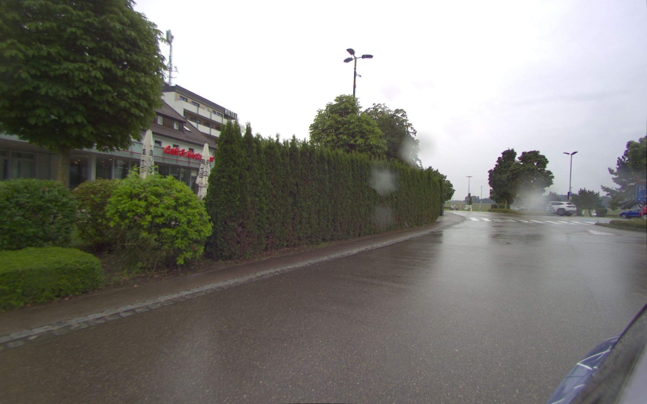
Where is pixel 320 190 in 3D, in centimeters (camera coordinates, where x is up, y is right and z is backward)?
(22, 3, -999)

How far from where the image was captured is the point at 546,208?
3639cm

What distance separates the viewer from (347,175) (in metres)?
11.4

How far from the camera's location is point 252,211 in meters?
7.56

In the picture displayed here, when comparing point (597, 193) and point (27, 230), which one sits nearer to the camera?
point (27, 230)

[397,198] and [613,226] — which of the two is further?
[613,226]

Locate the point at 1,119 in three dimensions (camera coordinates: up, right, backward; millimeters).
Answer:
(1899, -7948, -8358)

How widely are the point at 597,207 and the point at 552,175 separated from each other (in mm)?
36731

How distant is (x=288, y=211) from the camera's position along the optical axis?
8798mm

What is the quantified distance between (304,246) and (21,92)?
24.2 ft

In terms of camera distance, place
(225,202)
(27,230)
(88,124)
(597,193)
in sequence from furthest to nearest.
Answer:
(597,193)
(88,124)
(225,202)
(27,230)

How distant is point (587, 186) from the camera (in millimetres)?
63525

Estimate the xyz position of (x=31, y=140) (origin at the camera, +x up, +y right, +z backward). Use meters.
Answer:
(1.44, -7.44, -8.66)

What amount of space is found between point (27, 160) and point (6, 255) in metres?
17.0

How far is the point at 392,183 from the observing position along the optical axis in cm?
1449

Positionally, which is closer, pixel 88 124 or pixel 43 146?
pixel 88 124

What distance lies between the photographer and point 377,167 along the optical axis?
13479mm

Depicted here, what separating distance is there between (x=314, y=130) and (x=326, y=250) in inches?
382

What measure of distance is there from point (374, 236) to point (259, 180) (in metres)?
6.32

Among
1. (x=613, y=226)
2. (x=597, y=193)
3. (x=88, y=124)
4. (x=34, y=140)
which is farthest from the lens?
(x=597, y=193)

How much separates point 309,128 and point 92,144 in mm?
10282

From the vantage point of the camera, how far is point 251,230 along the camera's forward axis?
7.70m

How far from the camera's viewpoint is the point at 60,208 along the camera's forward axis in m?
5.92
